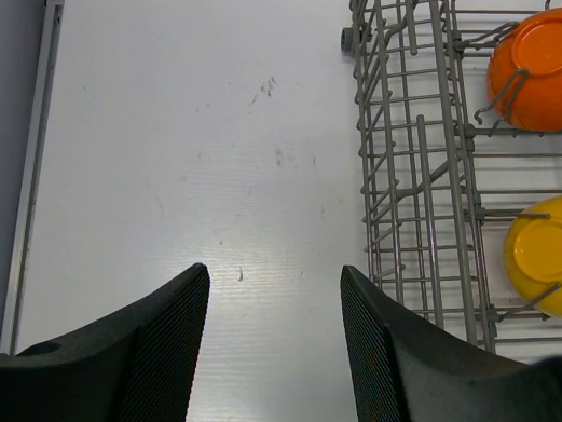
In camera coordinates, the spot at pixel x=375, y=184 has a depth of 45 centimetres.
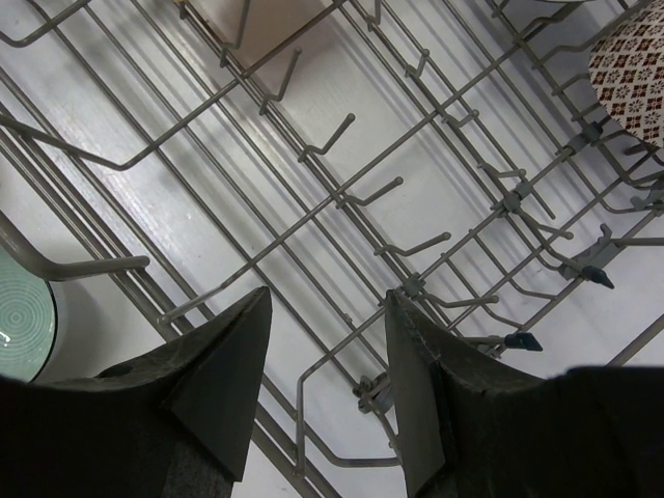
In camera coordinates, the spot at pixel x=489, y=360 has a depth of 8 centimetres.
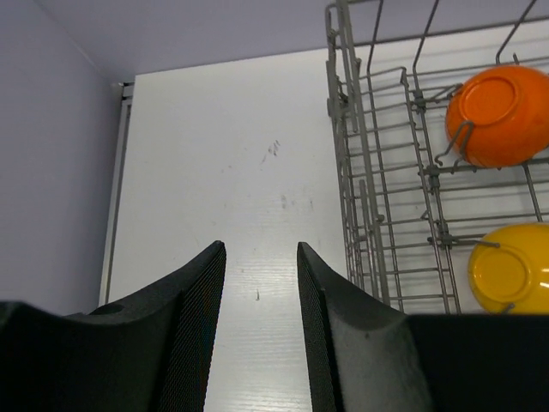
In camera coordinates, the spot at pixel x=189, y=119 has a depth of 55 centimetres.
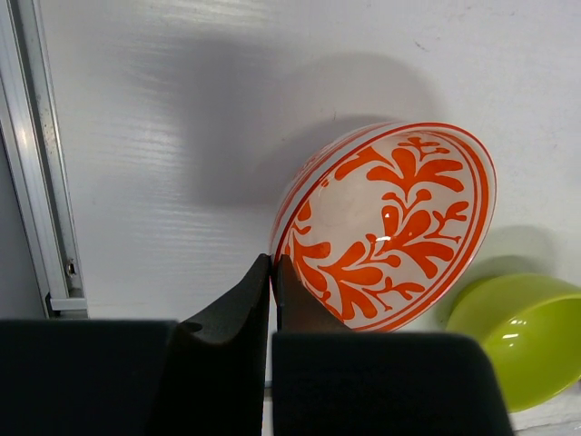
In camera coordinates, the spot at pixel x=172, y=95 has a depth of 17 centimetres.
